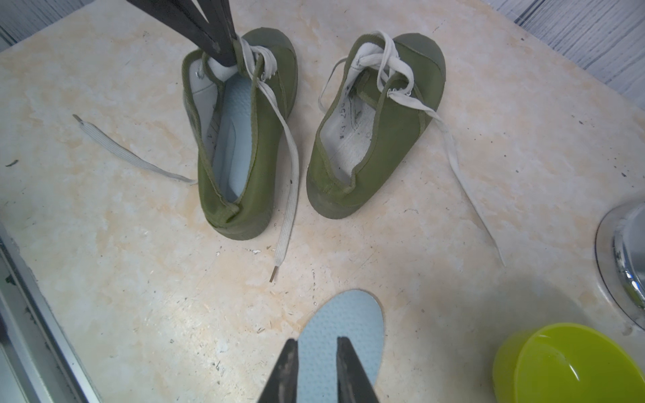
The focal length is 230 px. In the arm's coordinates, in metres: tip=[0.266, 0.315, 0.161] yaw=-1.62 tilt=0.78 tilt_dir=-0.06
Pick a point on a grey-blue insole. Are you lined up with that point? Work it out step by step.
Grey-blue insole: pixel (350, 316)
Going straight down, the gripper lands at: (318, 312)
Gap right in the image ≈ 0.033 m
Gap up in the image ≈ -0.004 m
Image right, in the arm's axes = (cos(yaw), sin(yaw)) = (cos(-1.62), sin(-1.62)) = (-0.049, -0.999)
Image up, in the arm's axes = (-sin(yaw), cos(yaw)) = (0.999, -0.049)
Move = gap right * image right + gap up * image up = 0.033 * (-0.049, -0.999) + (-0.004) * (0.999, -0.049) = (-0.006, -0.033) m
New position = tip + move = (0.266, 0.315) + (-0.006, -0.033) = (0.260, 0.282) m
Length of the move = sqrt((-0.006)^2 + (-0.033)^2) = 0.034 m
Lined up (within 0.02 m)? 0.034 >= 0.02, so no
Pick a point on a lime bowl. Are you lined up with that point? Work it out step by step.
Lime bowl: pixel (563, 363)
Going straight down, the gripper lands at: (318, 312)
Gap right in the image ≈ 0.238 m
Gap up in the image ≈ -0.041 m
Image right, in the arm's axes = (cos(yaw), sin(yaw)) = (cos(-1.62), sin(-1.62)) = (-0.049, -0.999)
Image up, in the arm's axes = (-sin(yaw), cos(yaw)) = (0.999, -0.049)
Move = gap right * image right + gap up * image up = 0.238 * (-0.049, -0.999) + (-0.041) * (0.999, -0.049) = (-0.053, -0.236) m
New position = tip + move = (0.266, 0.315) + (-0.053, -0.236) = (0.213, 0.079) m
Length of the move = sqrt((-0.053)^2 + (-0.236)^2) = 0.242 m
Lined up (within 0.02 m)? 0.242 >= 0.02, so no
